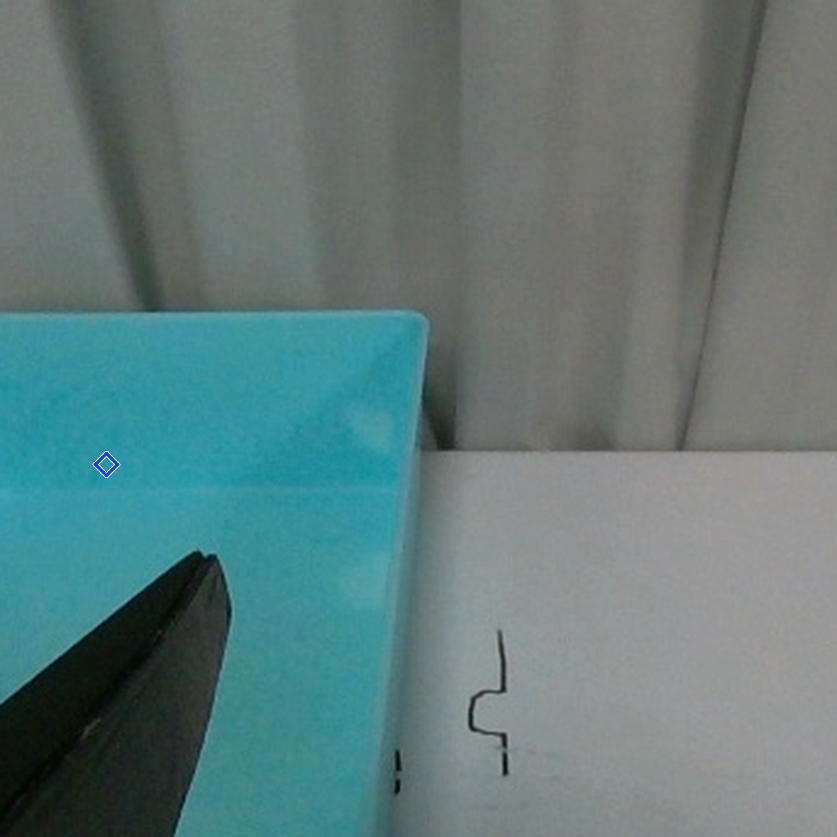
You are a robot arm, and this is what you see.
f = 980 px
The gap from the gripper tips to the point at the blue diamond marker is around 447 millimetres.
